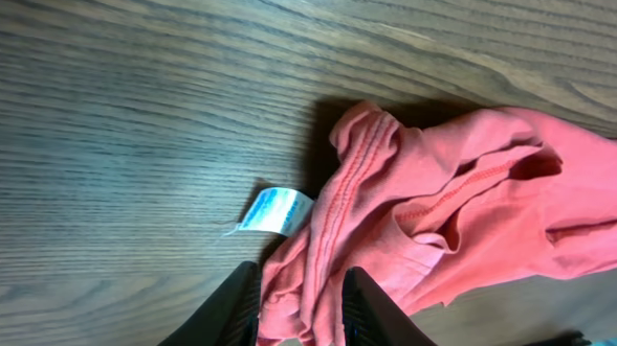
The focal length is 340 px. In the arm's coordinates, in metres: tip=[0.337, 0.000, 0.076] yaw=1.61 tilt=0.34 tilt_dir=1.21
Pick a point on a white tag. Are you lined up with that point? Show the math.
White tag: at (278, 213)
Spot straight below the gripper: (247, 134)
Error right in the picture ≈ 0.013 m
Error up in the picture ≈ -0.054 m
Picture right, in the arm's axes = (cos(yaw), sin(yaw)) = (cos(1.61), sin(1.61)) = (-0.039, 0.999)
Picture up, in the arm's axes = (-sin(yaw), cos(yaw)) = (-0.999, -0.039)
Move = error right × picture right + error up × picture up = 0.013 × (-0.039, 0.999) + (-0.054) × (-0.999, -0.039) = (0.053, 0.015) m
New position = tip + move = (0.337, 0.000) + (0.053, 0.015) = (0.390, 0.015) m
Length of the move = √(0.053² + 0.015²) = 0.055 m
Lined up (within 0.02 m)? 0.055 ≥ 0.02, so no
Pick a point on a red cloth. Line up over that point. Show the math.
Red cloth: at (481, 201)
Spot straight below the gripper: (247, 134)
Error right in the picture ≈ 0.136 m
Error up in the picture ≈ -0.055 m
Picture right, in the arm's axes = (cos(yaw), sin(yaw)) = (cos(1.61), sin(1.61)) = (-0.039, 0.999)
Picture up, in the arm's axes = (-sin(yaw), cos(yaw)) = (-0.999, -0.039)
Move = error right × picture right + error up × picture up = 0.136 × (-0.039, 0.999) + (-0.055) × (-0.999, -0.039) = (0.050, 0.138) m
New position = tip + move = (0.337, 0.000) + (0.050, 0.138) = (0.387, 0.138) m
Length of the move = √(0.050² + 0.138²) = 0.147 m
Lined up before the move (within 0.02 m)? 0.147 ≥ 0.02, so no
